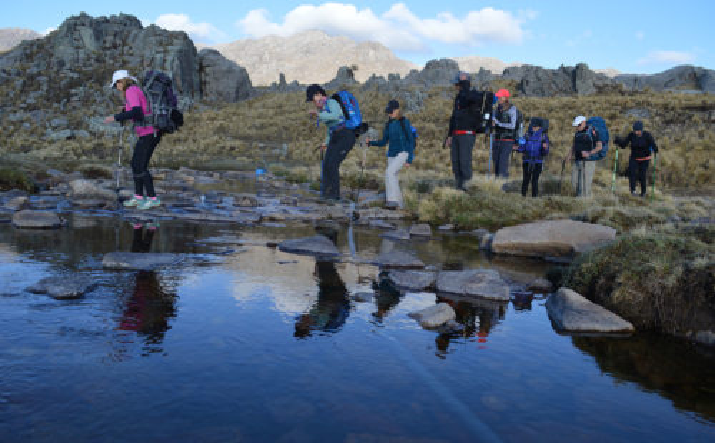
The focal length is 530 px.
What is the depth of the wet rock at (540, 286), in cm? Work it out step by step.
Opposite edges: (527, 286), (553, 288)
Physical size ≈ 31.2 cm
Size in the image = √((553 - 527)² + (288 - 286)²) = 26 px
Depth = focal length · physical size / size in the image = 530 · 31.2 / 26 = 636.0 cm
